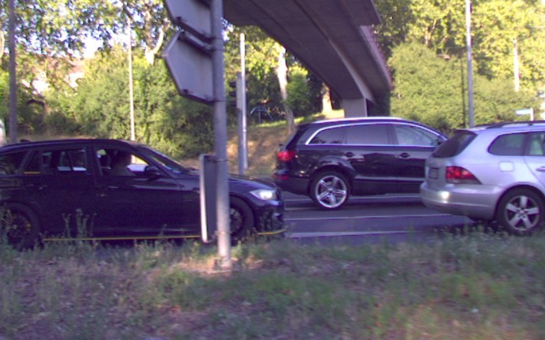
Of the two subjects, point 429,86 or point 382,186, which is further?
point 429,86

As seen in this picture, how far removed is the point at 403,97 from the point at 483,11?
43.5ft

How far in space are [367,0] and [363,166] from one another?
13421 mm

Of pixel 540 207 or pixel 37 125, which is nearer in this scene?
pixel 540 207

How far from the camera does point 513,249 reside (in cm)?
674

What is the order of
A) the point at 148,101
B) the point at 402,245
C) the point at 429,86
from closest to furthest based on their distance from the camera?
the point at 402,245 < the point at 148,101 < the point at 429,86

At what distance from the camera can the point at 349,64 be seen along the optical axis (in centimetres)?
3704

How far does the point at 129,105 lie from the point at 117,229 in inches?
1421

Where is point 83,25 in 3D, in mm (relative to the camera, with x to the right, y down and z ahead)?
(-13267, -9896, 48681)

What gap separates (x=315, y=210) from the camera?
13585 millimetres

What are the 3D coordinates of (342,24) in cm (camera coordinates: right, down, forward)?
(293, -591, 2900)

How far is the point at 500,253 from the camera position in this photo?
642cm

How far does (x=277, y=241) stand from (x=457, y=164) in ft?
9.51

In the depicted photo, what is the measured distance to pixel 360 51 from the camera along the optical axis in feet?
115

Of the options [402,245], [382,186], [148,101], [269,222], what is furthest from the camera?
[148,101]

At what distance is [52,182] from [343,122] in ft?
20.1

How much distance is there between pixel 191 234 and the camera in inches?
323

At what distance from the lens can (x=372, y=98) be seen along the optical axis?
1924 inches

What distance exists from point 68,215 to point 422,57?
1813 inches

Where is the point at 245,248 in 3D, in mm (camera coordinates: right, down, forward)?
(-343, 969, 9044)

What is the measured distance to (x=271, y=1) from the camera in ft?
75.8

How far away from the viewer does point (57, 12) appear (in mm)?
43494

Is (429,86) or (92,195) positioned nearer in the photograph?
(92,195)
